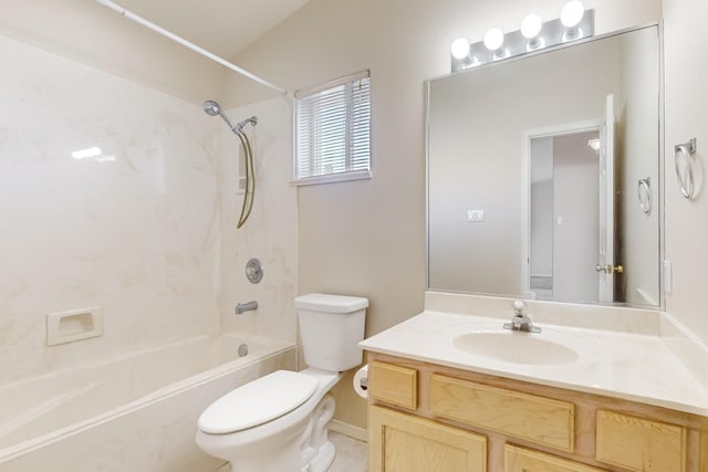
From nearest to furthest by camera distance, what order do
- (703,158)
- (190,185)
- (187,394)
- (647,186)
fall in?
(703,158), (647,186), (187,394), (190,185)

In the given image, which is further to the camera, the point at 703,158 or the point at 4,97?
the point at 4,97

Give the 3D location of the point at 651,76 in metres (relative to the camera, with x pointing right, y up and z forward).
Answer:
(1.07, 0.57, 1.26)

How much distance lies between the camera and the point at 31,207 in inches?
65.7

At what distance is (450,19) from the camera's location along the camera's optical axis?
162 cm

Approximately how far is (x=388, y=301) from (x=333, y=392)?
66 cm

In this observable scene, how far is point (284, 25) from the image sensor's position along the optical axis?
7.11 feet

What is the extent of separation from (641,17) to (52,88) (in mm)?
2571

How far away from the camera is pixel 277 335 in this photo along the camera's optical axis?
2229mm

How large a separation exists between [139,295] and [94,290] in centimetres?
24

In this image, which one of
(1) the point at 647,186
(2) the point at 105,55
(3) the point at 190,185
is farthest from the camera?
(3) the point at 190,185

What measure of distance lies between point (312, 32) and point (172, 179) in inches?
50.0

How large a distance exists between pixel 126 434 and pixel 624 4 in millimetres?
2509

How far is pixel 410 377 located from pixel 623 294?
2.90 ft

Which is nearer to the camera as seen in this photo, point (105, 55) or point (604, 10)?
point (604, 10)

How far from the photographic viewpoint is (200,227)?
2.43m

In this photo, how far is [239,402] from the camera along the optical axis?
4.55 feet

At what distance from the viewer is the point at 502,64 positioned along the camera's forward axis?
1520 mm

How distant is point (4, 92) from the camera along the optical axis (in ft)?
5.16

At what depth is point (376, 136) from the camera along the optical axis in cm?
184

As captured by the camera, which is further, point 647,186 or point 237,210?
point 237,210

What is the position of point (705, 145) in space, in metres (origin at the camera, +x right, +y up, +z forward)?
(0.87, 0.23, 0.87)

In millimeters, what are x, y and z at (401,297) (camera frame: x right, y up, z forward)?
(240, -316, 1777)
